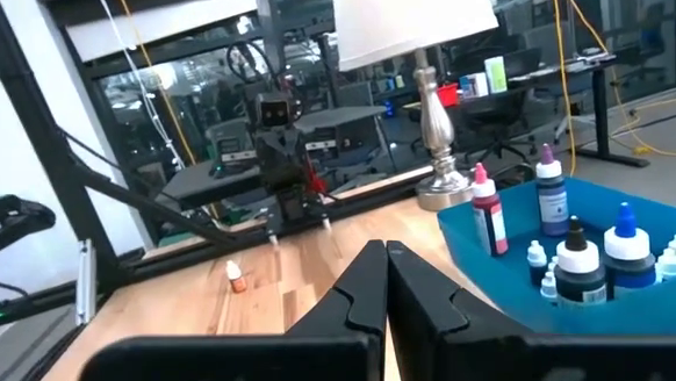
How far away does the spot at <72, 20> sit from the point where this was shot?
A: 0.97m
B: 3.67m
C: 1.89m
B
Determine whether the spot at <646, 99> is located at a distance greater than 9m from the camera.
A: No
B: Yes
A
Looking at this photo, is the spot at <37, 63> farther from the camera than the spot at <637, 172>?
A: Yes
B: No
A
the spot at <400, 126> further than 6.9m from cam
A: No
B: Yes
A
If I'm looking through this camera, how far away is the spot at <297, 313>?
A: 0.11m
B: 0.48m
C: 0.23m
B
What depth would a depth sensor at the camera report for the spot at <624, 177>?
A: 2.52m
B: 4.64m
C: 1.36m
A
